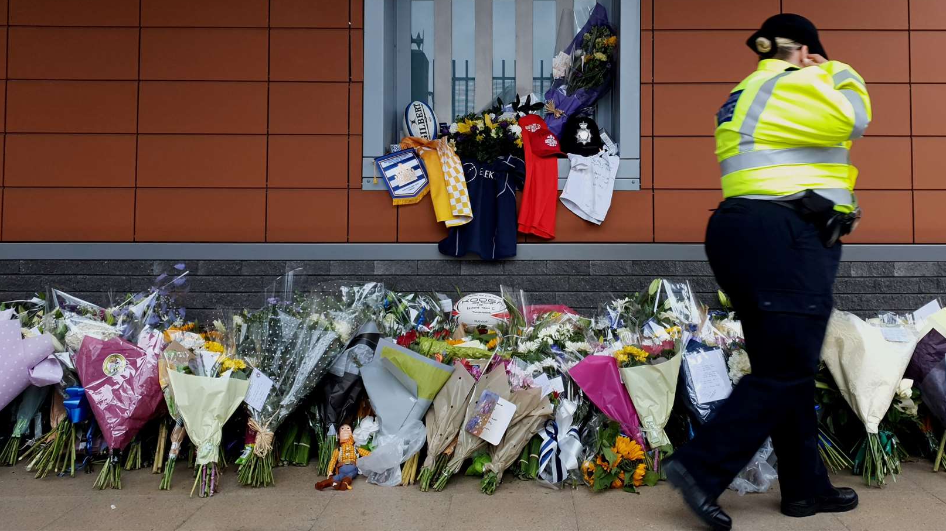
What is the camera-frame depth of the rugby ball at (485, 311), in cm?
451.6
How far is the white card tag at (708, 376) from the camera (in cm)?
328.3
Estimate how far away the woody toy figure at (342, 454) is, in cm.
335.2
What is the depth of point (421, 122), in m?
5.430
